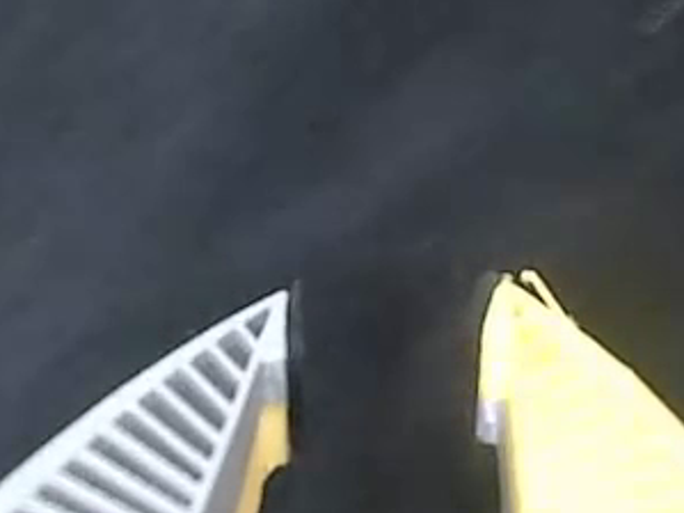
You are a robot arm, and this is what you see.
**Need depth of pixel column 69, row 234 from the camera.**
14.3 cm.

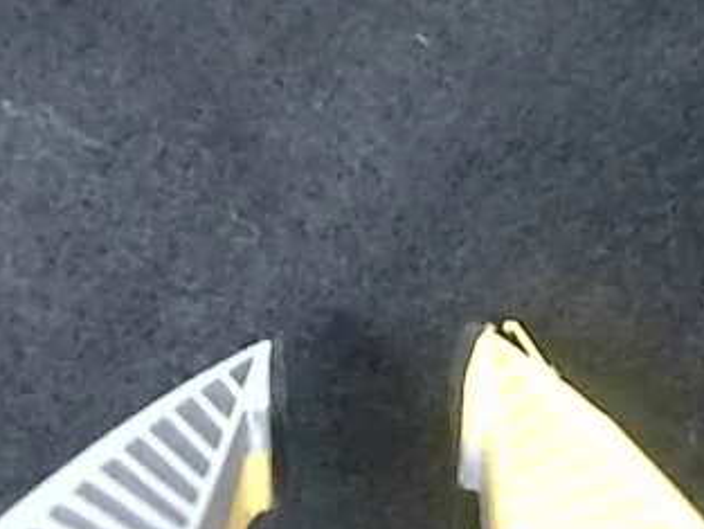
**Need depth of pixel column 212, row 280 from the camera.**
12.6 cm.

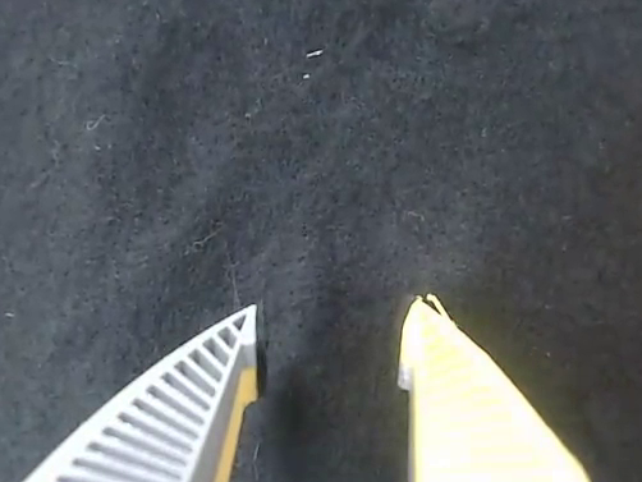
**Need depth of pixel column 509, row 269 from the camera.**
14.8 cm.

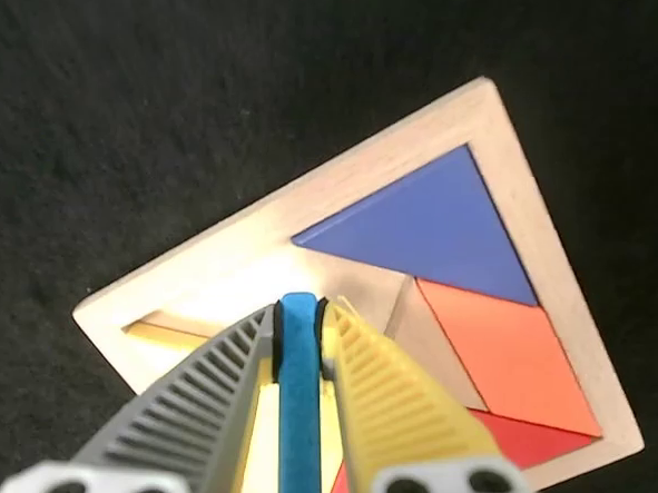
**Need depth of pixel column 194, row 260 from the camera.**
13.0 cm.

